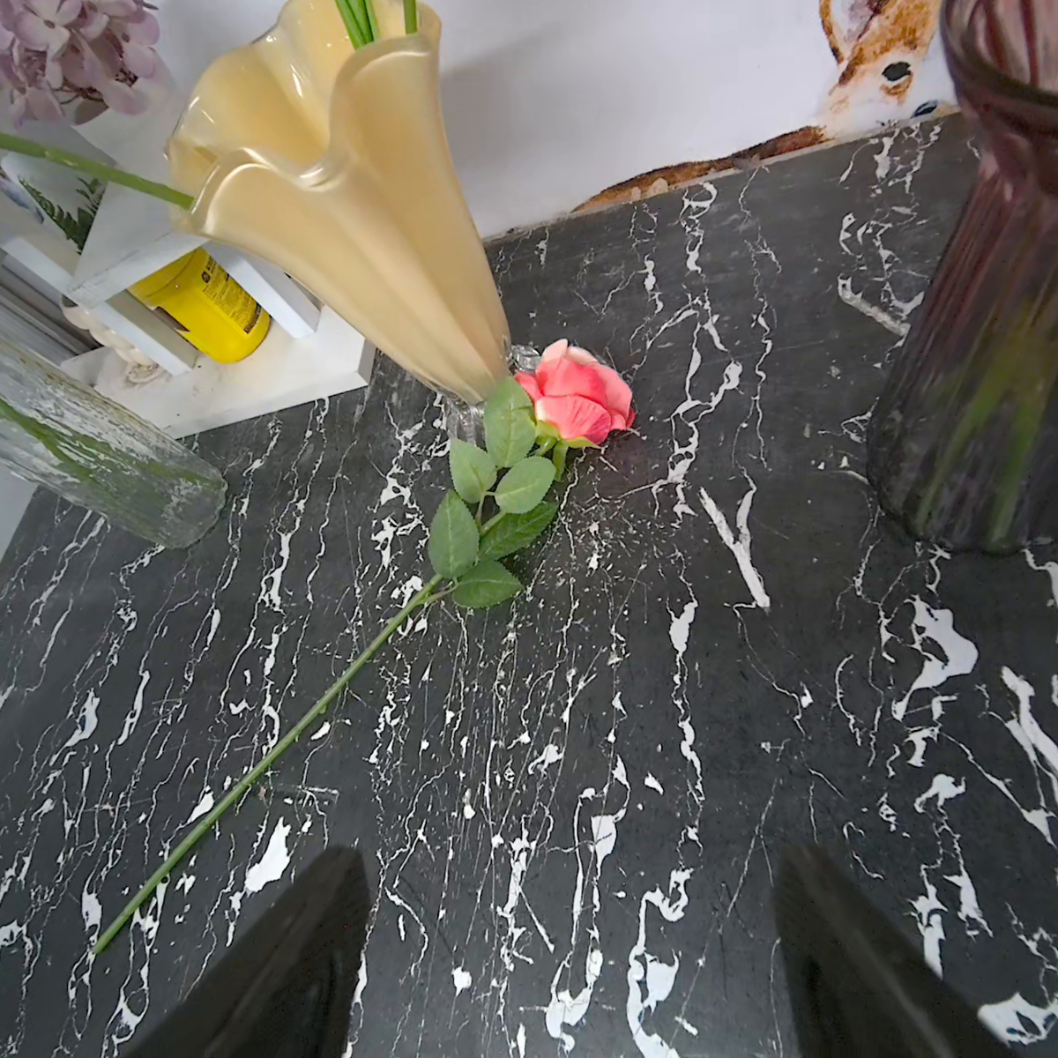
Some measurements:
Q: In standard image coordinates, where y grows downward, which of the leaf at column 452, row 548 or the cream-yellow vase has the larger y value?
A: the leaf
Q: If you reflected this image in a mirror held along its bottom edge, would the reflection show the pink rose at column 582, row 398 to the left or right of the cream-yellow vase?
A: right
Q: From the camera's view, a person staring at the cream-yellow vase hears 'look at the pink rose at column 582, row 398'. Which way do they turn, left or right?
A: right
